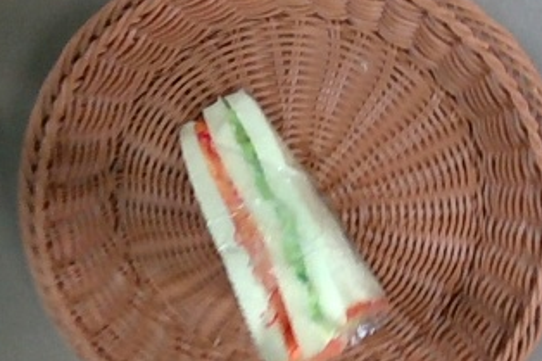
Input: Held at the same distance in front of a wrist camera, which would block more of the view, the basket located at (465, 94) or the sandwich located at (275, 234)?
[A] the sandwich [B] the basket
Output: [B] the basket
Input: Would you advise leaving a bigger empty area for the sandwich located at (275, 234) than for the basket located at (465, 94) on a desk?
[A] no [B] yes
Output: [A] no
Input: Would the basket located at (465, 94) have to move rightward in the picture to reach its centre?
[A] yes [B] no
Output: [B] no
